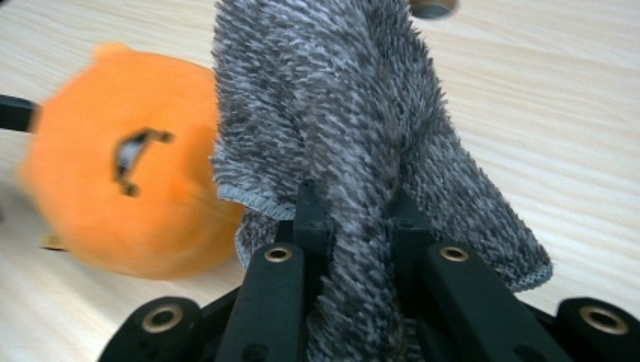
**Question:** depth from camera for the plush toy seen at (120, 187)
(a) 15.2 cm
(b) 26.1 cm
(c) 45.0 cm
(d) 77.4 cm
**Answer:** a

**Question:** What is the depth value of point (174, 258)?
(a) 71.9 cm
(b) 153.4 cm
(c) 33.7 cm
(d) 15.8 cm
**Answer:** d

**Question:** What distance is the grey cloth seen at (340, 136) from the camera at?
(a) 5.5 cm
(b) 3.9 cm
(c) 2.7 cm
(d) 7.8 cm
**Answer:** d

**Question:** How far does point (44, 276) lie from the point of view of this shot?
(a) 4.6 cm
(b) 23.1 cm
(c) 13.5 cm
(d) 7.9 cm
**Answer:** b

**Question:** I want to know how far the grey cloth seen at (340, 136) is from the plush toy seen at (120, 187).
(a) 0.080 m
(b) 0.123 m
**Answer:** b

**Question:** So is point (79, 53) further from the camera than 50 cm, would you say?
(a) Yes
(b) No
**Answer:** b

